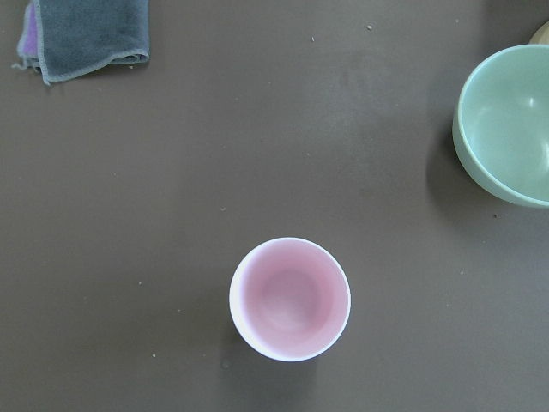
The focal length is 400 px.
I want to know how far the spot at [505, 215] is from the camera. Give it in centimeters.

about 34.2 cm

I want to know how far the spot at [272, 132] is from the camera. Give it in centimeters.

about 36.9 cm

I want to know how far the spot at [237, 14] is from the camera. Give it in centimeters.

about 40.0 cm

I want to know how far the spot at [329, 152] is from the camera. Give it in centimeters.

about 36.2 cm

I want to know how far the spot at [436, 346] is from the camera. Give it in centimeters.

about 31.9 cm

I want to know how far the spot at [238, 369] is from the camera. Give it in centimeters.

about 32.1 cm

